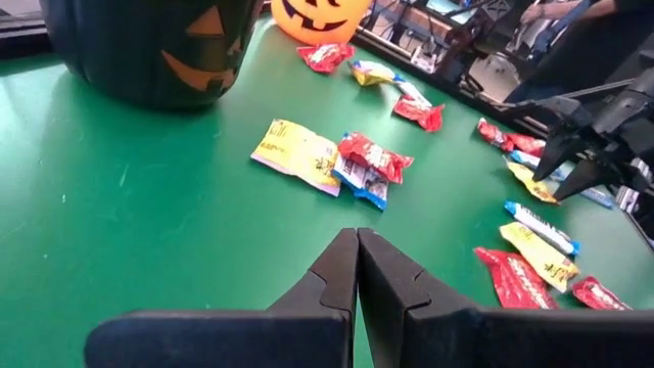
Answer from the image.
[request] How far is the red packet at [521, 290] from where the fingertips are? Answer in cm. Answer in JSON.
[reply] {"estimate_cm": 24.1}
